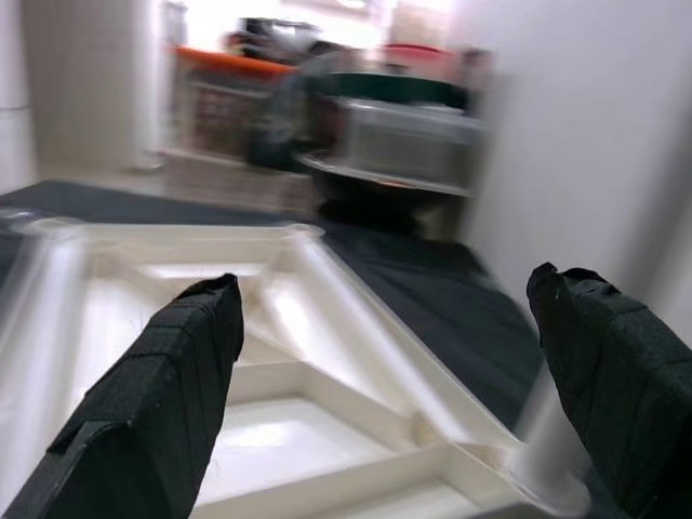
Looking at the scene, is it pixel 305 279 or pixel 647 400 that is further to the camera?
pixel 305 279

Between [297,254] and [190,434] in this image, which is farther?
[297,254]

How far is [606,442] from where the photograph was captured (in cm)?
7.7

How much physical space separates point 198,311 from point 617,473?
78 millimetres

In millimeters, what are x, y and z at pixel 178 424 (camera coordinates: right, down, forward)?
(-27, 27, 70)

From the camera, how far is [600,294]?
86 millimetres

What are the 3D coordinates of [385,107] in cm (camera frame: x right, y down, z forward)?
(7.6, -29.1, 87.0)

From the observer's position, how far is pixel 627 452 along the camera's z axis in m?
0.072

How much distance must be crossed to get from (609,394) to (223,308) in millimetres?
74

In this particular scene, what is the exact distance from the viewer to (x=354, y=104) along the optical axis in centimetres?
89.4

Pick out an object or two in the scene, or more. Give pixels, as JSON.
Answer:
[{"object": "ribbed underside", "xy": [270, 325]}]

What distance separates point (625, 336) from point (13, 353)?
0.389m

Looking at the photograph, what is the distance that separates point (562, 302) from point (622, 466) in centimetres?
3.1

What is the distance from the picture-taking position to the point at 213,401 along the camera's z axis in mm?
84

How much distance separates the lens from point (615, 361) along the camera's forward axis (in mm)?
74

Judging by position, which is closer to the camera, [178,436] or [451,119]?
[178,436]

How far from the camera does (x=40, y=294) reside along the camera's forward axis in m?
0.407

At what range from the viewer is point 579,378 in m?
0.085
